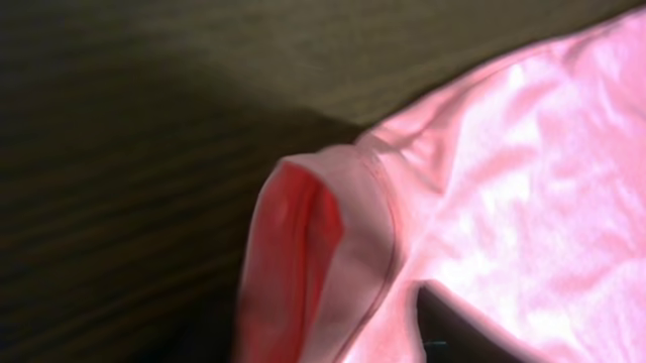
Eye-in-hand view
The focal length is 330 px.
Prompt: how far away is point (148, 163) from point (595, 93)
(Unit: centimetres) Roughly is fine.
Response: 24

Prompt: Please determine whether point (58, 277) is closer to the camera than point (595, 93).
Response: Yes

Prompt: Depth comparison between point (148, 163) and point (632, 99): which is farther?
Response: point (632, 99)

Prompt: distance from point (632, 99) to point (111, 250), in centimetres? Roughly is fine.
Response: 29

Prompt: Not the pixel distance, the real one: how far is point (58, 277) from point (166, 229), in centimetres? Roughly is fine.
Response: 3

